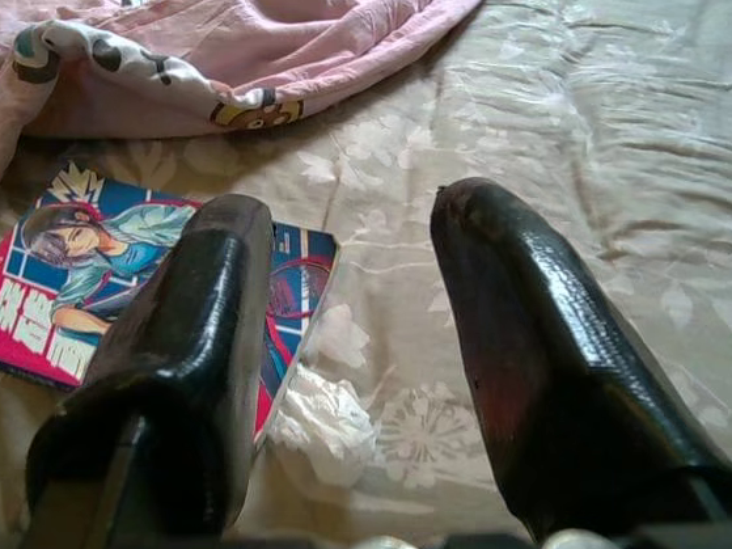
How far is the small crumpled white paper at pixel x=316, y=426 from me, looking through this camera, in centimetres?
About 27.5 cm
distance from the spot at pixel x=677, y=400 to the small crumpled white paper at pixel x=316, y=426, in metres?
About 0.226 m
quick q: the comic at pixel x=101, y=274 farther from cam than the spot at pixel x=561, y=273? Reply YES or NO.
YES
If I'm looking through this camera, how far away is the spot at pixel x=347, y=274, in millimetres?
About 348 mm
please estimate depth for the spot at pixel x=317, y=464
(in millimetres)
About 268 mm
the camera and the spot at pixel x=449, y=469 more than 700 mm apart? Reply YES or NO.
NO
